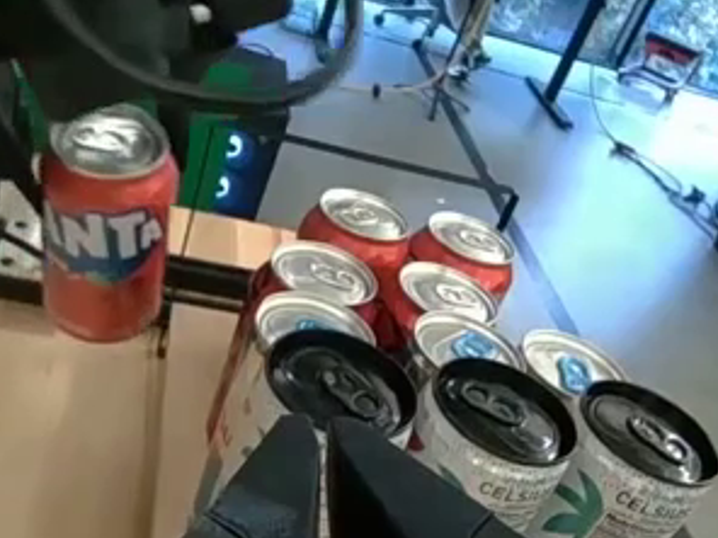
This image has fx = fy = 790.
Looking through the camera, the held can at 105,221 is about 35.6 centimetres away.
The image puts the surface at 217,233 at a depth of 72.3 centimetres.
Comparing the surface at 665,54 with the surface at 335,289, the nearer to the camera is the surface at 335,289.
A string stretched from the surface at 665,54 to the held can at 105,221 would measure 504.2 centimetres.
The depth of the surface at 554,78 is 467.7 centimetres.
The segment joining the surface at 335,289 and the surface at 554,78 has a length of 456.0 centimetres.
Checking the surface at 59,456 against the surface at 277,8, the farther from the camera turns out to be the surface at 59,456.
